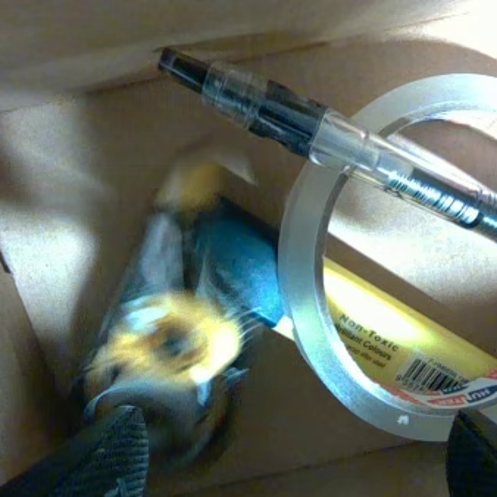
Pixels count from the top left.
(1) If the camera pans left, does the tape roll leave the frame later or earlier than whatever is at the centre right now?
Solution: earlier
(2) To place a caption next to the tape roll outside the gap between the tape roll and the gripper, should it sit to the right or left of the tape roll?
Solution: right
